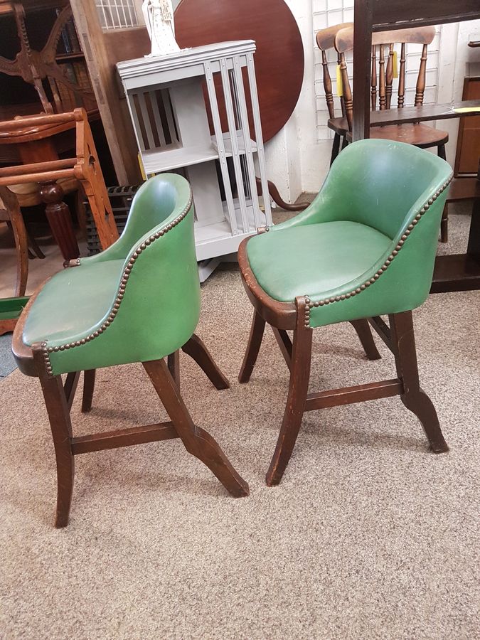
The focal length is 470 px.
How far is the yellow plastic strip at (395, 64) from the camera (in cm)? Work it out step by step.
Endpoints: (395, 50), (395, 78)
True span ≈ 15.0 cm
Span in the image = 78 − 50 = 28 px
Distance = focal length × true span ÷ span in the image = 470 × 15.0 ÷ 28 = 251.8 cm
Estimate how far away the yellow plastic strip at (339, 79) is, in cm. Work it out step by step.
Endpoints: (338, 64), (339, 97)
True span ≈ 15.0 cm
Span in the image = √((339 − 338)² + (97 − 64)²) = 33 px
Distance = focal length × true span ÷ span in the image = 470 × 15.0 ÷ 33 = 213.6 cm
